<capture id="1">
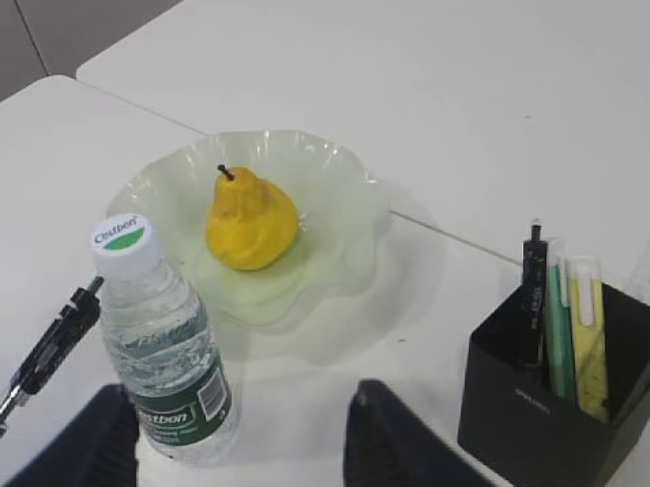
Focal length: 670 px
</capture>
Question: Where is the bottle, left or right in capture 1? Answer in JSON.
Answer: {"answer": "left"}

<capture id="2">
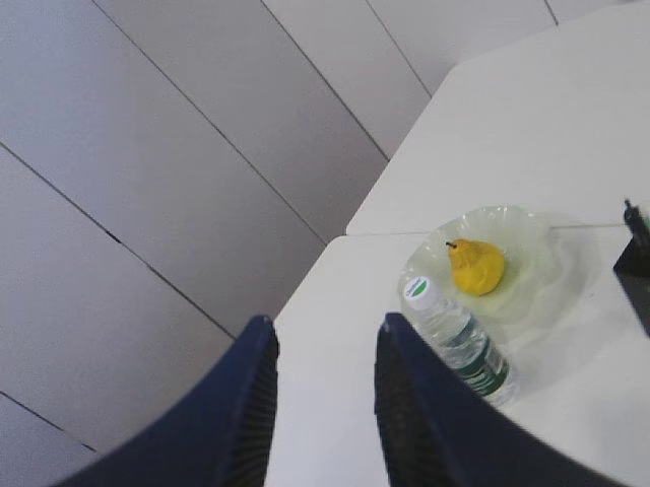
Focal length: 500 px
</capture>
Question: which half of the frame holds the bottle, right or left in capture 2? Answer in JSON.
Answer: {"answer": "right"}

